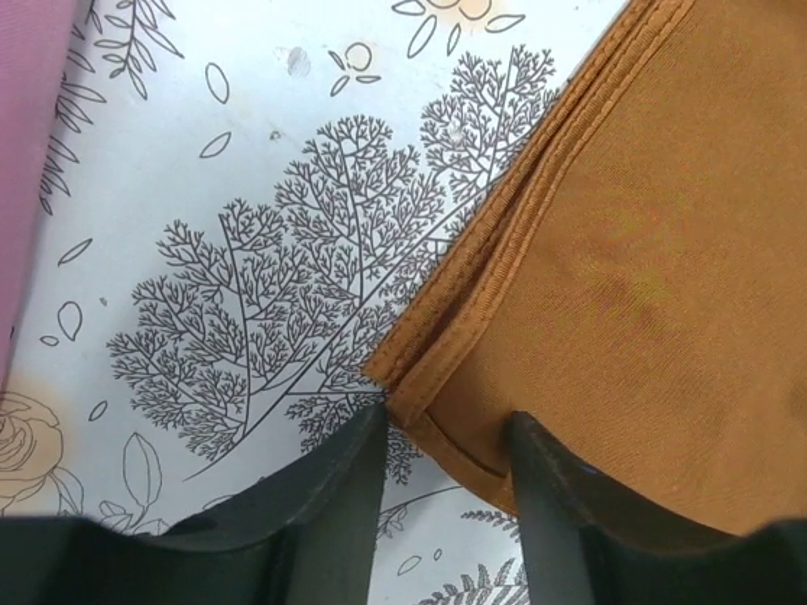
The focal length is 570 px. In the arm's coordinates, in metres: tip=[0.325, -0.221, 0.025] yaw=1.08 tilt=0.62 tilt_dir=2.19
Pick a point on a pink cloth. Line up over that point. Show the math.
Pink cloth: pixel (33, 25)
Spot straight below the gripper: (441, 414)
Offset right in the picture ≈ -0.073 m
Offset up in the picture ≈ 0.086 m
Picture right, in the arm's axes = (cos(yaw), sin(yaw)) = (cos(1.08), sin(1.08)) = (0.471, 0.882)
Picture up, in the arm's axes = (-sin(yaw), cos(yaw)) = (-0.882, 0.471)
Move = offset right × picture right + offset up × picture up = -0.073 × (0.471, 0.882) + 0.086 × (-0.882, 0.471) = (-0.110, -0.024) m
Goal = tip + move = (0.325, -0.221) + (-0.110, -0.024) = (0.215, -0.245) m
Length of the move = √((-0.110)² + (-0.024)²) = 0.113 m
Already lined up (within 0.02 m)? 0.113 ≥ 0.02, so no
